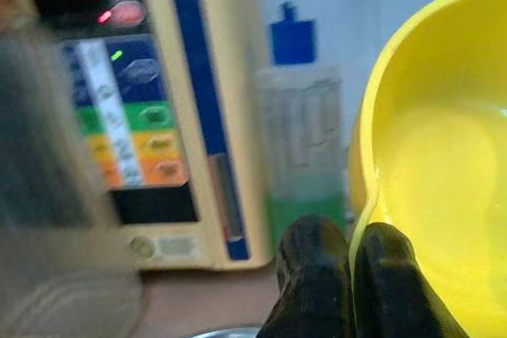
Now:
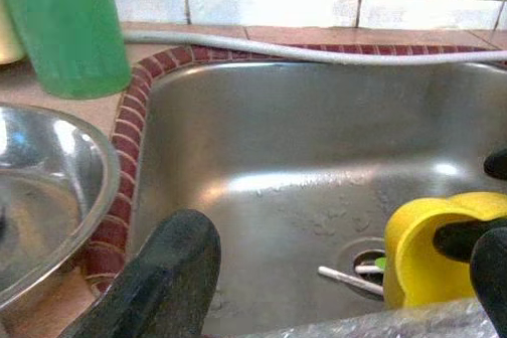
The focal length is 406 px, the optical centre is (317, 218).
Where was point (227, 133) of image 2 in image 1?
hidden
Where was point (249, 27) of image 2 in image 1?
hidden
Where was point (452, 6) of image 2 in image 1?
out of view
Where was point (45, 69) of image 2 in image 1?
hidden
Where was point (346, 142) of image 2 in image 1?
out of view
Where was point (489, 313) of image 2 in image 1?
on the gripper
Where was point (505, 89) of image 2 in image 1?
out of view
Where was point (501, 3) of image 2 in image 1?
out of view
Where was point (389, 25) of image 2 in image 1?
out of view
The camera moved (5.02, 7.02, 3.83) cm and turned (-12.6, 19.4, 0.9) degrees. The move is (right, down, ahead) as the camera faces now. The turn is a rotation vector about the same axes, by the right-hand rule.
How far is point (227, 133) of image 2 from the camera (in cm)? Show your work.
In image 1: hidden, so can't triangulate
Depth ≈ 40.9 cm
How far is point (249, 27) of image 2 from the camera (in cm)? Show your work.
In image 1: hidden, so can't triangulate
Depth ≈ 44.0 cm
